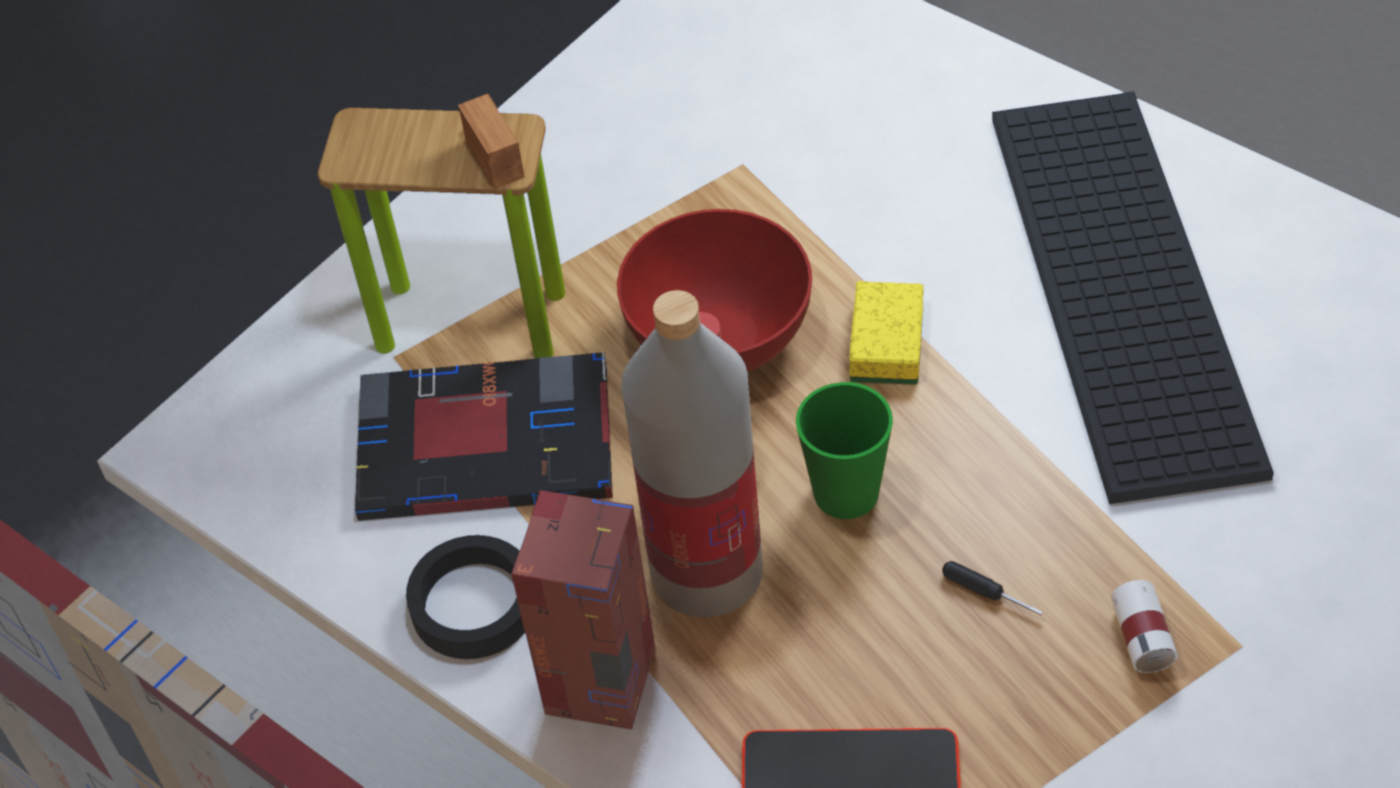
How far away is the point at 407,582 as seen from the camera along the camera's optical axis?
5.626 ft

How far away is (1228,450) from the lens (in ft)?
5.735

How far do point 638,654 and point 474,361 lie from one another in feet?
1.181

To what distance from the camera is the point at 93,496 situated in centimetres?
265.4

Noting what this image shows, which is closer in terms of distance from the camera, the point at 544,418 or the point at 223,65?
the point at 544,418

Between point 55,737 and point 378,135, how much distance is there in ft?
2.163

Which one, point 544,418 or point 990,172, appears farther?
point 990,172

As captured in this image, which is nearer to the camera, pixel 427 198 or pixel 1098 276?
pixel 1098 276

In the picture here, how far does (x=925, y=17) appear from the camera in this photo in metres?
2.106

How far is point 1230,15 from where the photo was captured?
303.7 centimetres

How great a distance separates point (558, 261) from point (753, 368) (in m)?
0.200

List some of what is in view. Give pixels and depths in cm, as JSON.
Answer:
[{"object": "keyboard", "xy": [1128, 301], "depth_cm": 185.0}, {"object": "block", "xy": [491, 141], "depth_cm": 169.2}]

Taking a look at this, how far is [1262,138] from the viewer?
9.478 ft

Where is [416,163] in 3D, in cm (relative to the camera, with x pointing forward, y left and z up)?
(173.7, 22.0, 17.9)

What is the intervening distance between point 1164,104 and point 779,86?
1.034 metres

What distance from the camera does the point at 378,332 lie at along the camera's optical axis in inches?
73.60

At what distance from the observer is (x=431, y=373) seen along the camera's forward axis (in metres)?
1.856

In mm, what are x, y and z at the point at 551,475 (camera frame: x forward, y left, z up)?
(1781, 118, -65)
